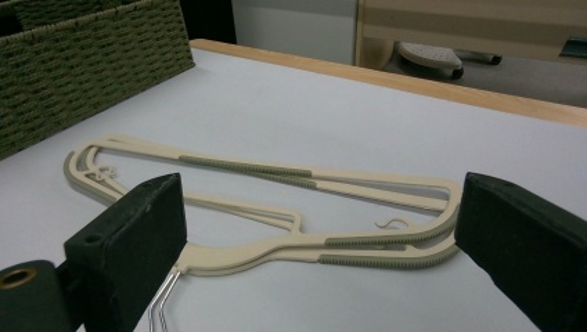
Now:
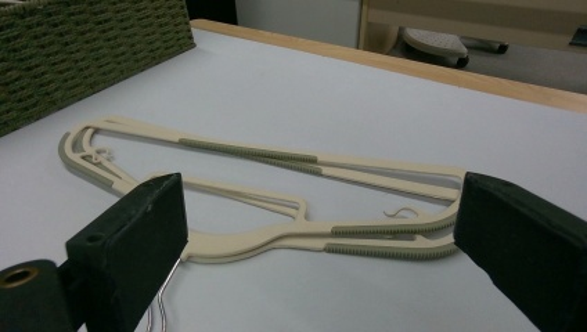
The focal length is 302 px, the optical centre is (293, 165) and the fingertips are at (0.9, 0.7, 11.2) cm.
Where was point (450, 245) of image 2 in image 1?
[439, 254]
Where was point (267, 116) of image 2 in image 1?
[264, 133]
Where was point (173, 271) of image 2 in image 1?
[173, 284]
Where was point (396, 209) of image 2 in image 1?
[387, 220]
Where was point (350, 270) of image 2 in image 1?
[344, 280]
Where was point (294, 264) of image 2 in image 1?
[289, 276]
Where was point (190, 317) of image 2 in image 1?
[189, 328]
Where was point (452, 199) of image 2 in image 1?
[441, 210]
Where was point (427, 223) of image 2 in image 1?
[418, 233]
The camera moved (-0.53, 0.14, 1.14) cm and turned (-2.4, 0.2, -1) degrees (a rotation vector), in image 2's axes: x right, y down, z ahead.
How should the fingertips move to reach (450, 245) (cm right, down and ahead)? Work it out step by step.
Same point in image 1: (439, 254)
Lens distortion: small
With the camera's turn undone = (439, 254) rotated by (2.4, -0.2, 1) degrees = (435, 243)
Disparity in x = 435 - 450 = -15 px
Pixels from centre = 435 - 293 = 142 px
Depth = (focal length * move right - pixels from centre * move ahead) / disparity = (302 * (-0.53) - 142 * 1.14) / (-15) = (-160.06 - 161.88) / (-15) = -321.94 / (-15) = 21.5 cm
Right of the camera ~ 11.3 cm
Down from the camera ~ 5.8 cm
Offset = (right, down, depth) - fingertips = (11.3, 5.8, 21.5) - (0.9, 0.7, 11.2) = (10.4, 5.1, 10.3) cm
If I closed now, would that point be between the fingertips? no
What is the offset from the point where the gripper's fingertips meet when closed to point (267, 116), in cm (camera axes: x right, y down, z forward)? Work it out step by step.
Same point in image 1: (264, 133)
Lens distortion: small
With the camera's turn undone = (264, 133) rotated by (2.4, -0.2, 1) degrees = (263, 120)
Disparity in x = 263 - 267 = -4 px, too small to triangulate
Estimated depth ~ 35.5 cm
Right of the camera = (x - centre x) * depth / focal length = (267 - 293) * 35.5 / 302 = -3.1 cm
Down from the camera = (y - centre y) * depth / focal length = (116 - 165) * 35.5 / 302 = -5.8 cm
Offset = (right, down, depth) - fingertips = (-3.1, -5.8, 35.5) - (0.9, 0.7, 11.2) = (-4.0, -6.5, 24.3) cm
If I closed now, would that point be between the fingertips? no
